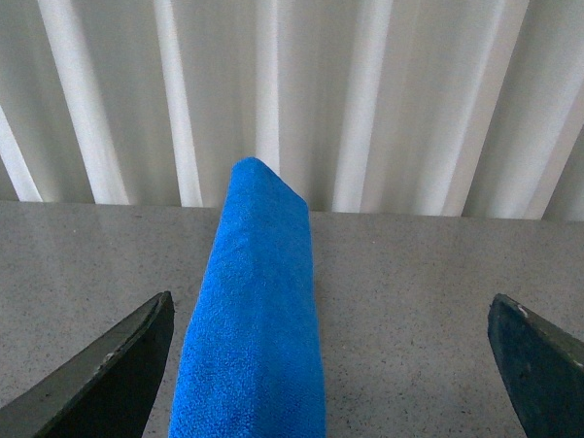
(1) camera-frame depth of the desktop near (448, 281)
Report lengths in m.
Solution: 0.55
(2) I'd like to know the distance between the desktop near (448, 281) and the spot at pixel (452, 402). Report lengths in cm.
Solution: 20
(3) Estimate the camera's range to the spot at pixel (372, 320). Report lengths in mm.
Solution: 477
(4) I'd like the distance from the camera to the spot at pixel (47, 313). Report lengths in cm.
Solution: 47
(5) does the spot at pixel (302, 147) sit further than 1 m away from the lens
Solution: No.
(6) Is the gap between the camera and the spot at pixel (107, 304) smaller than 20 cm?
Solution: No.
